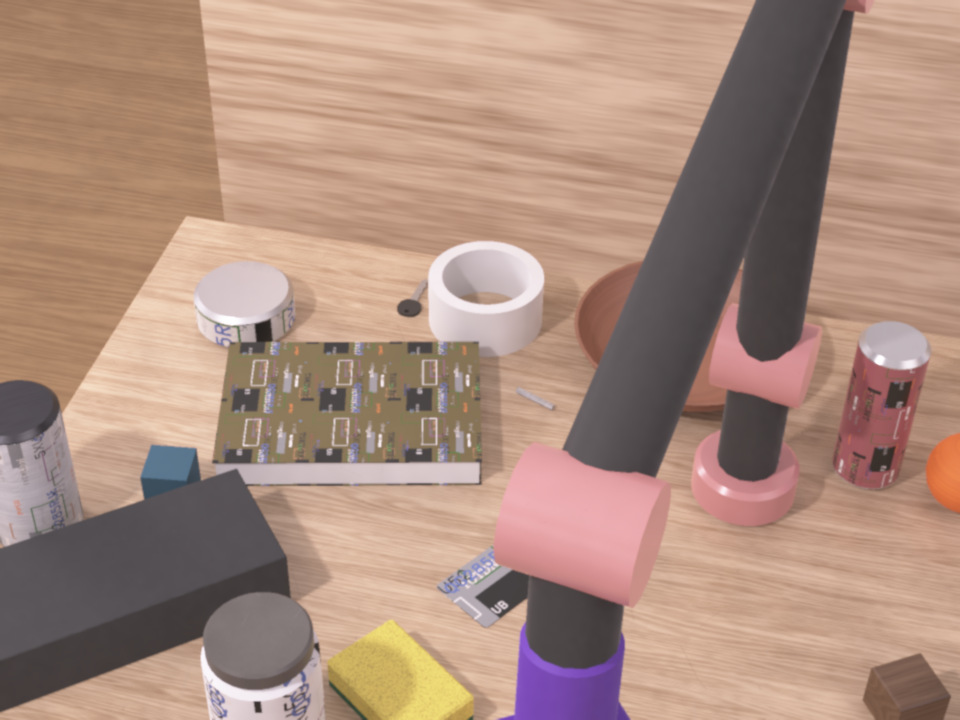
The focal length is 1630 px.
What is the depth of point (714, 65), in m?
1.423
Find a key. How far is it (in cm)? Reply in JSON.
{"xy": [412, 302], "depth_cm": 143.6}
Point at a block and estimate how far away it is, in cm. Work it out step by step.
Location: (169, 469)
Endpoints: (141, 473), (198, 464)
Apparent size = √((198 − 141)² + (473 − 464)²) = 58 px
Real size ≈ 4.2 cm
Depth = focal length × real size ÷ apparent size = 1630 × 4.2 ÷ 58 = 118.0 cm
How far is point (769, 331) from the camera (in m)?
1.127
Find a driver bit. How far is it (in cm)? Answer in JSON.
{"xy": [535, 398], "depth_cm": 134.4}
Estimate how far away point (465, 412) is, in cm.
129.9
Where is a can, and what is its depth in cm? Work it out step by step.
Location: (34, 464)
Endpoints: (41, 384), (41, 533)
Apparent size = 533 − 384 = 149 px
Real size ≈ 11.2 cm
Depth = focal length × real size ÷ apparent size = 1630 × 11.2 ÷ 149 = 122.5 cm
